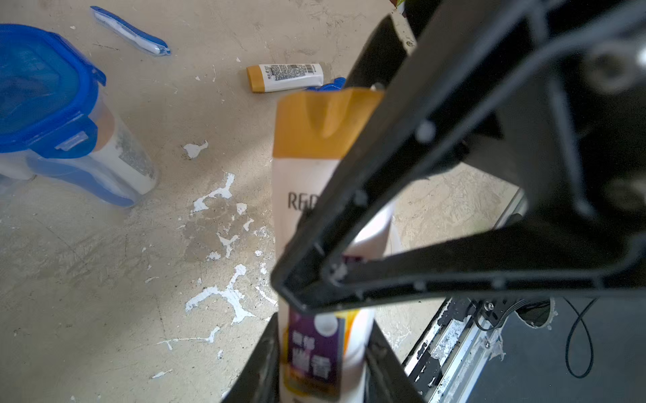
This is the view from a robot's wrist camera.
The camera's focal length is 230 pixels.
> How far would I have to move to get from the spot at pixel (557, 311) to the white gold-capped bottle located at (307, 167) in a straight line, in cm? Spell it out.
Fifty-six centimetres.
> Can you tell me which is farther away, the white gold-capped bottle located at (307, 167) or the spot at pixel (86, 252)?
The spot at pixel (86, 252).
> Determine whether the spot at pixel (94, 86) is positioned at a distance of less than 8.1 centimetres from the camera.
No.
